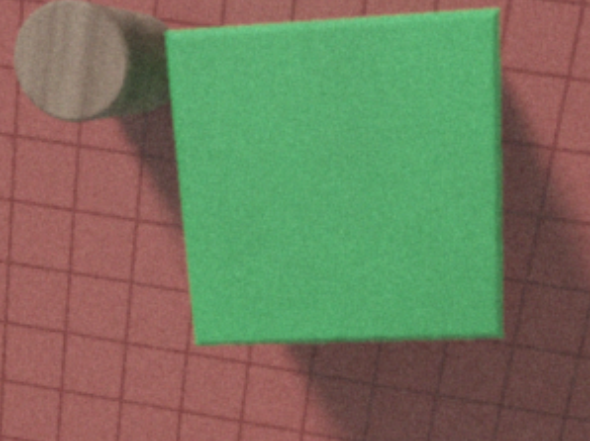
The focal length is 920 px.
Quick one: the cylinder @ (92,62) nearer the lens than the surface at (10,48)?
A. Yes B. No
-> A. Yes
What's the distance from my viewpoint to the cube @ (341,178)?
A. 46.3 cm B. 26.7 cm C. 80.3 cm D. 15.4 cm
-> D. 15.4 cm
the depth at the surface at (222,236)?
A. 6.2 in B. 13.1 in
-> A. 6.2 in
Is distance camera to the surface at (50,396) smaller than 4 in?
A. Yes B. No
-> B. No
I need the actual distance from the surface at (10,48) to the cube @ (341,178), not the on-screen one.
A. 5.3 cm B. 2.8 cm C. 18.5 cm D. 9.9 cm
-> D. 9.9 cm
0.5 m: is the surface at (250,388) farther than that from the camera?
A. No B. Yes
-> A. No
